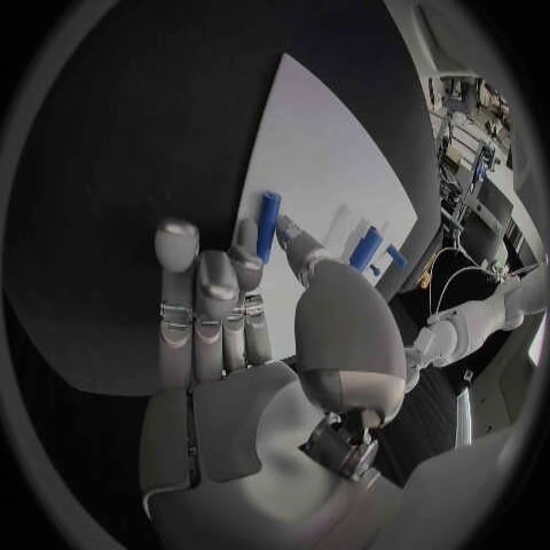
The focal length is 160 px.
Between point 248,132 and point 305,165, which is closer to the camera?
point 248,132

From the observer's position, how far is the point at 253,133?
3.60 inches

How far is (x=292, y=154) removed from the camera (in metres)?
0.107

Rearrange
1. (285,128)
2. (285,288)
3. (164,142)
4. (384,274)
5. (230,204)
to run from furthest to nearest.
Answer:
(384,274) → (285,288) → (230,204) → (285,128) → (164,142)

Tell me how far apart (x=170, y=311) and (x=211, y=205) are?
0.070 metres

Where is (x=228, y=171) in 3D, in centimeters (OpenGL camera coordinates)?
(-3.1, 6.0, -10.1)

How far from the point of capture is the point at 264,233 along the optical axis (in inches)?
5.01

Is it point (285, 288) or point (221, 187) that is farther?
point (285, 288)

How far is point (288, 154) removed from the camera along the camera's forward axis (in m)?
0.106

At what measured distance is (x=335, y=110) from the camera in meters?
0.094

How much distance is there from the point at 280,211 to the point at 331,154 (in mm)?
65

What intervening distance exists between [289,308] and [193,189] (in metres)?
0.185

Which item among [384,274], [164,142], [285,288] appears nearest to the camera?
[164,142]

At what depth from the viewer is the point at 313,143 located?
107 mm

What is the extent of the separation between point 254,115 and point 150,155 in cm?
7.4

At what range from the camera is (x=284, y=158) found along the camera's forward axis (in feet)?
0.351

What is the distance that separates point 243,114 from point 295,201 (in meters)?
0.073

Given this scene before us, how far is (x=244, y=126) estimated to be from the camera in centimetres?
8.7

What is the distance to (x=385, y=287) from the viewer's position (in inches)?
17.04

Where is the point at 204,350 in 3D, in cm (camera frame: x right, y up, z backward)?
(-4.1, -3.8, -8.6)

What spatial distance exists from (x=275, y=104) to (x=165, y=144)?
0.077 metres

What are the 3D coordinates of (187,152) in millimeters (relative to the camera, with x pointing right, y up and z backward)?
(-56, 65, -82)

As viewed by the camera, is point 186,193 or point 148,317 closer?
point 186,193
